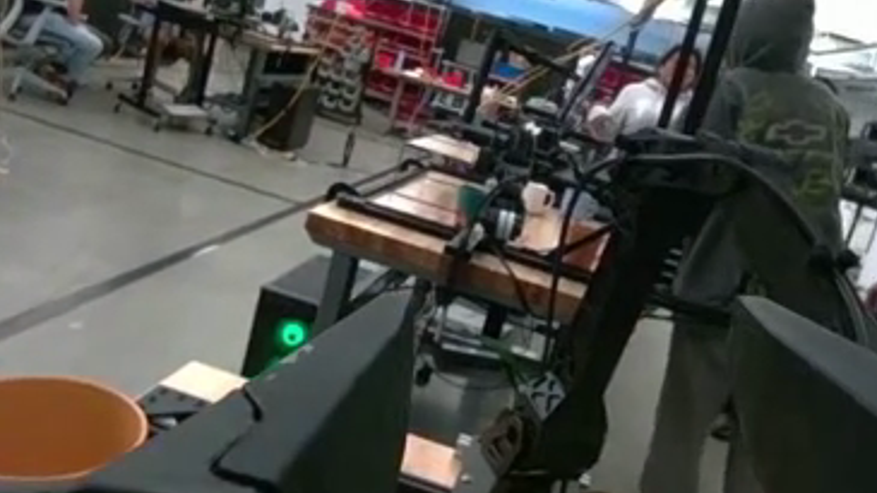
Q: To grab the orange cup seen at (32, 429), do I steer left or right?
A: To line up with the orange cup seen at (32, 429), the gripper must shift left.
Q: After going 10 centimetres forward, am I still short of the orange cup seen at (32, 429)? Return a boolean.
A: True
